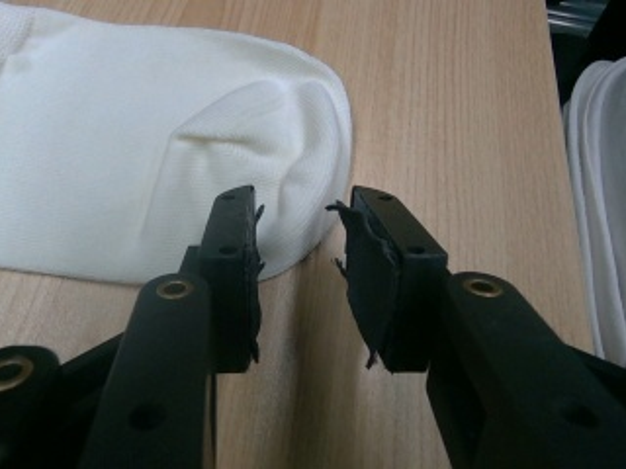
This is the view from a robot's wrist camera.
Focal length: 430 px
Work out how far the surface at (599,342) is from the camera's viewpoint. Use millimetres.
158
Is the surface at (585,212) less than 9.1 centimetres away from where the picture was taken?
no
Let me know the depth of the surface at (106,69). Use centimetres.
12.6
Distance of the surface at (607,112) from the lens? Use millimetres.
203
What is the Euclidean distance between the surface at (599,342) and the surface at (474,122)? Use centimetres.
9.1
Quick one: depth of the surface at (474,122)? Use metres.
0.140
